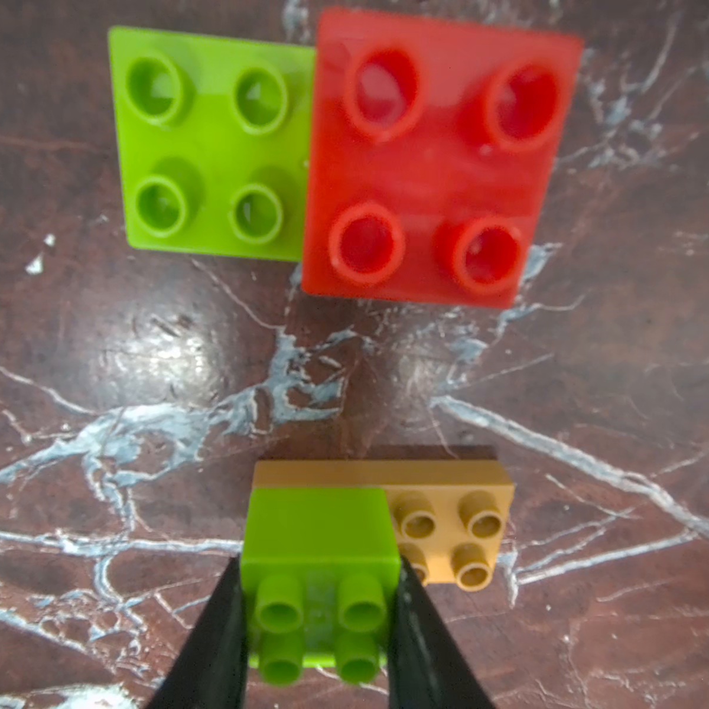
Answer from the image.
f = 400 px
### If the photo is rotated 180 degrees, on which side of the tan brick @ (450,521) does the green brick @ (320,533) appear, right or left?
Right.

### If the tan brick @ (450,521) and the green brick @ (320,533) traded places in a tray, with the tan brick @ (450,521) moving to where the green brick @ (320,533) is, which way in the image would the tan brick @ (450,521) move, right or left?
Left.

